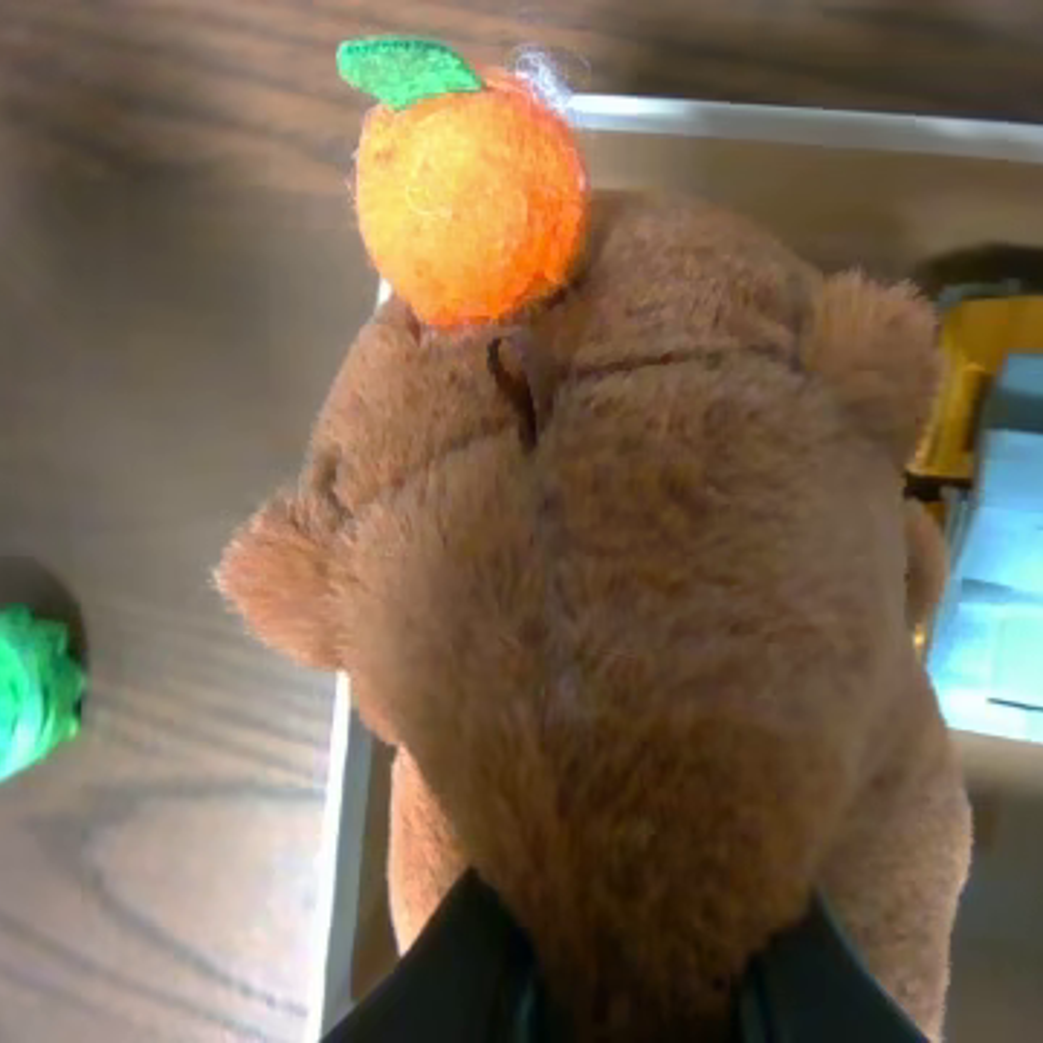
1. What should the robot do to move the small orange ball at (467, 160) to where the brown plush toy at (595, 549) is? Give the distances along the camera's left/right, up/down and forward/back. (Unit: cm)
Right: 1.1 cm, then down: 3.1 cm, then back: 0.5 cm.
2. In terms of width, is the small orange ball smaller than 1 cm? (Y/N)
N.
